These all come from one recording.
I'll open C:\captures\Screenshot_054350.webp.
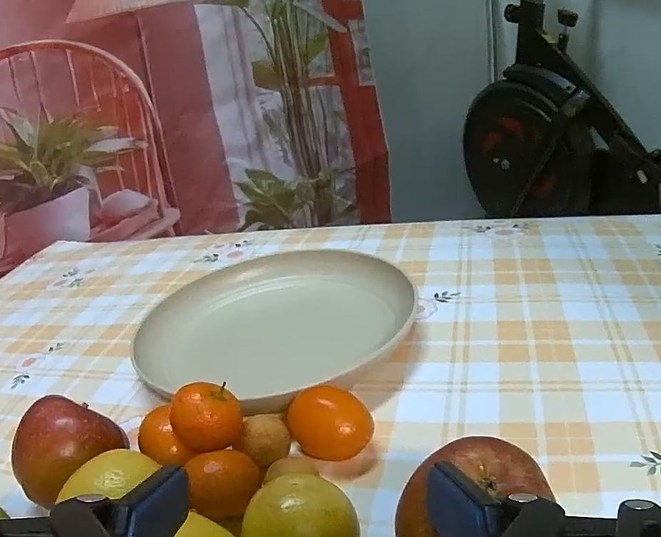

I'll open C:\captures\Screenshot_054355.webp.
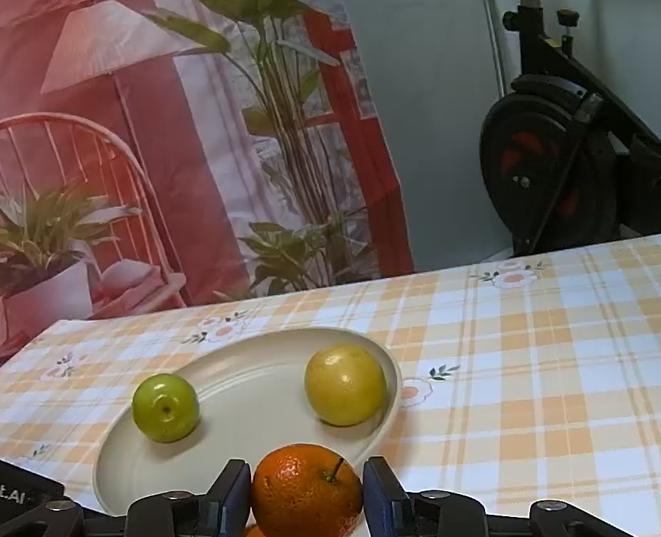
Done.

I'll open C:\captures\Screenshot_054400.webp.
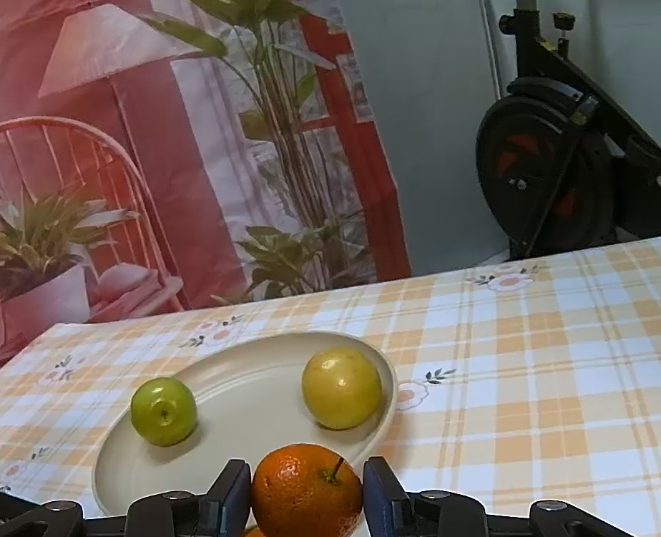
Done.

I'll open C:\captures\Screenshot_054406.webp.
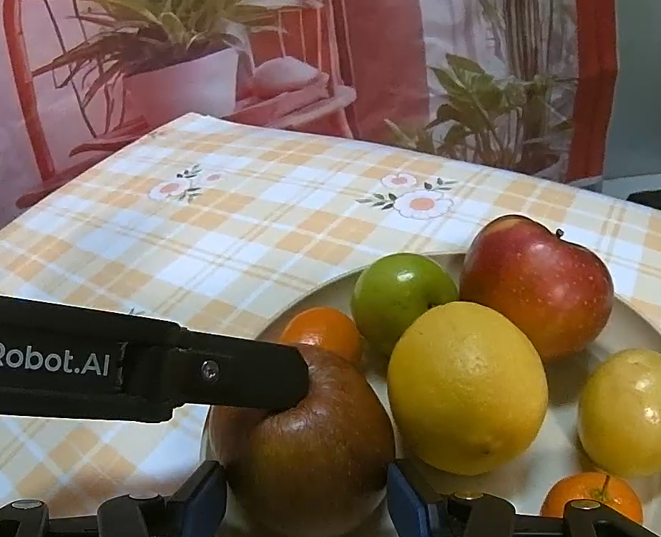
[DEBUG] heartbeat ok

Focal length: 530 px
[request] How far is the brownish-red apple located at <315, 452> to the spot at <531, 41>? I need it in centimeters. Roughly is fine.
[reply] 80 cm
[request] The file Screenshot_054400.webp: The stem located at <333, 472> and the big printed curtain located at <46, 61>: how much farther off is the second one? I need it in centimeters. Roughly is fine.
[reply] 55 cm
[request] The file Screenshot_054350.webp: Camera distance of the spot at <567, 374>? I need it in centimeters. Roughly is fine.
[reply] 29 cm
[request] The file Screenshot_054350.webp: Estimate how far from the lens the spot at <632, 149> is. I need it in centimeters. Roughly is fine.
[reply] 89 cm
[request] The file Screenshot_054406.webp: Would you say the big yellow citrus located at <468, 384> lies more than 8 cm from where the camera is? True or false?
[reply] true
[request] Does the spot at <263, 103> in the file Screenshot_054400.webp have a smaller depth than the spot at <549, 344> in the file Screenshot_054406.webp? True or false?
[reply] false
